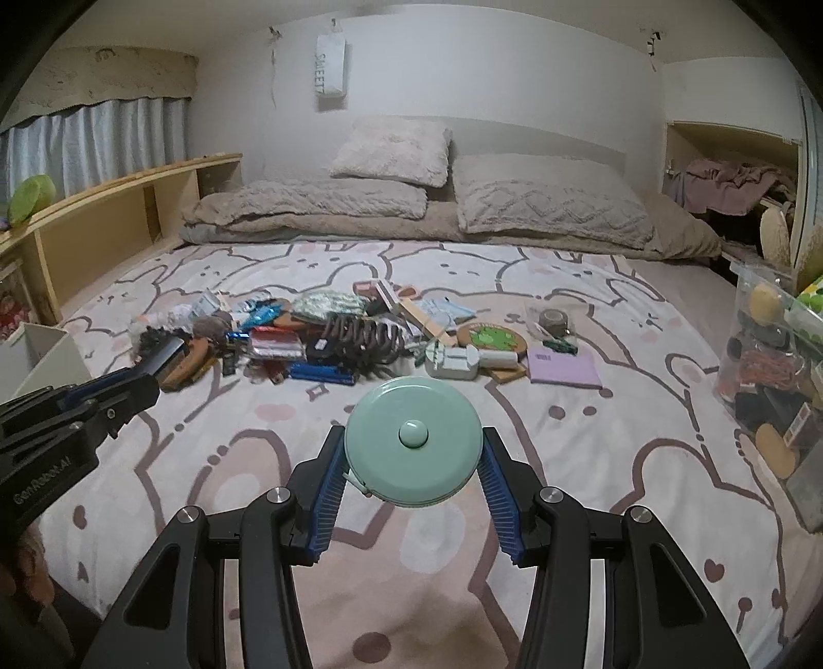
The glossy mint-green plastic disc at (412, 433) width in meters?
About 0.047 meters

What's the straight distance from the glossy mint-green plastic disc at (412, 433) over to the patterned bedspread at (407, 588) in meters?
About 0.142 meters

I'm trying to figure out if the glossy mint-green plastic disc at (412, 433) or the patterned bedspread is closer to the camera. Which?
The glossy mint-green plastic disc

